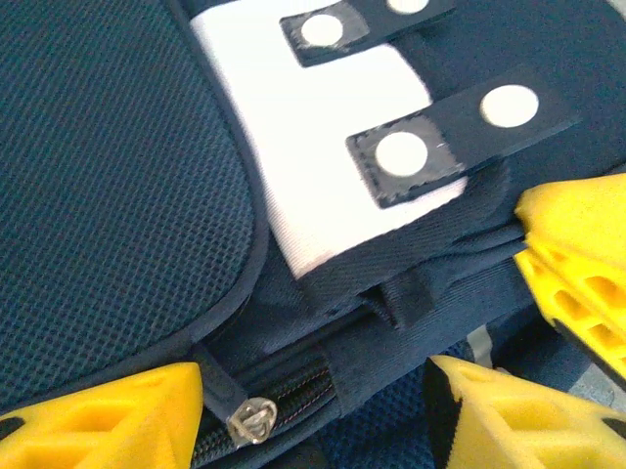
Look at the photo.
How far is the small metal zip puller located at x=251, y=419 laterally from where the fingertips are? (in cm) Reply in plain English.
My estimate is 1.6 centimeters to the left.
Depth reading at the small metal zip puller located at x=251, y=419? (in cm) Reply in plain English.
It's 9.8 centimeters away.
